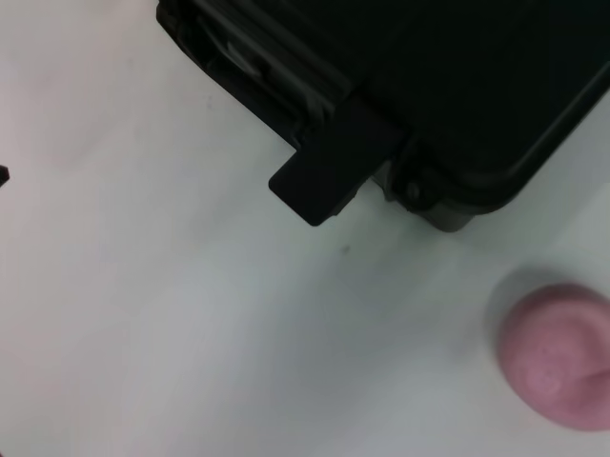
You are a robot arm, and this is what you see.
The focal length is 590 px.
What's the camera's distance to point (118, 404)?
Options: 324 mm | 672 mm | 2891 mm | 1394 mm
324 mm
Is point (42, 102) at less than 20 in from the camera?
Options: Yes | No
Yes
